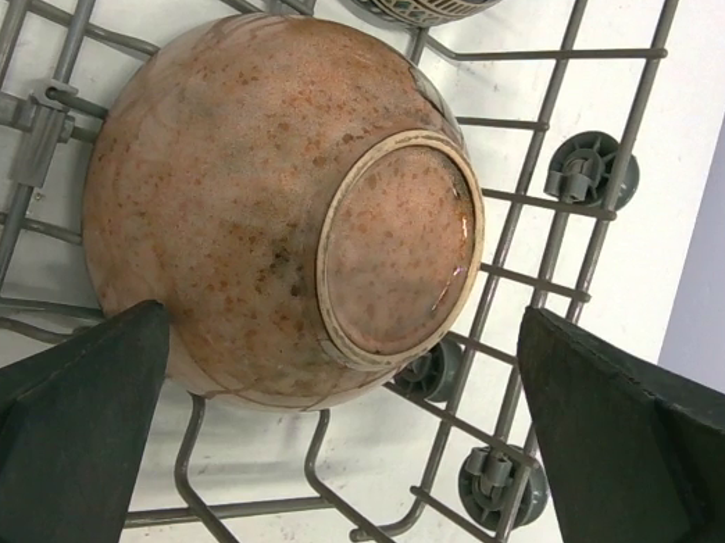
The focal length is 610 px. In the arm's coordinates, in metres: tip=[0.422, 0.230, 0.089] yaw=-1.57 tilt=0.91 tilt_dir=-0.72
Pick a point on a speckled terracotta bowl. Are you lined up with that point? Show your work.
Speckled terracotta bowl: pixel (285, 203)
Going straight down, the gripper lands at: (330, 306)
Error right in the picture ≈ -0.009 m
Error up in the picture ≈ 0.027 m
Picture right, in the arm's axes = (cos(yaw), sin(yaw)) = (cos(-1.57), sin(-1.57)) = (0.001, -1.000)
Picture up, in the arm's axes = (-sin(yaw), cos(yaw)) = (1.000, 0.001)
Move = error right * picture right + error up * picture up = -0.009 * (0.001, -1.000) + 0.027 * (1.000, 0.001) = (0.027, 0.009) m
Goal = tip + move = (0.422, 0.230) + (0.027, 0.009) = (0.449, 0.239) m
Length of the move = sqrt(0.027^2 + 0.009^2) = 0.028 m
Lined up (within 0.02 m)? 0.028 >= 0.02, so no
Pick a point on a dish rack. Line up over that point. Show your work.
Dish rack: pixel (39, 113)
Going straight down, the gripper lands at: (330, 306)
Error right in the picture ≈ -0.046 m
Error up in the picture ≈ 0.047 m
Picture right, in the arm's axes = (cos(yaw), sin(yaw)) = (cos(-1.57), sin(-1.57)) = (0.001, -1.000)
Picture up, in the arm's axes = (-sin(yaw), cos(yaw)) = (1.000, 0.001)
Move = error right * picture right + error up * picture up = -0.046 * (0.001, -1.000) + 0.047 * (1.000, 0.001) = (0.047, 0.046) m
Goal = tip + move = (0.422, 0.230) + (0.047, 0.046) = (0.469, 0.276) m
Length of the move = sqrt(0.047^2 + 0.046^2) = 0.066 m
Lined up before moving (within 0.02 m)? 0.066 >= 0.02, so no
